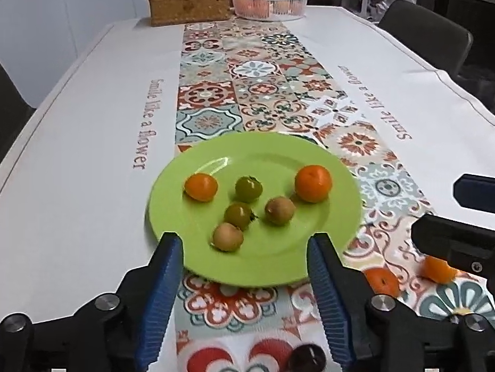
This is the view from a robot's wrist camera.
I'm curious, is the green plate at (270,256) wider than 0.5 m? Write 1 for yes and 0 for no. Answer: 0
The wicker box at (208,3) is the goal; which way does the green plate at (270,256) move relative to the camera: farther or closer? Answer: farther
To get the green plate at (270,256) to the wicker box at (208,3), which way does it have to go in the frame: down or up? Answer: up
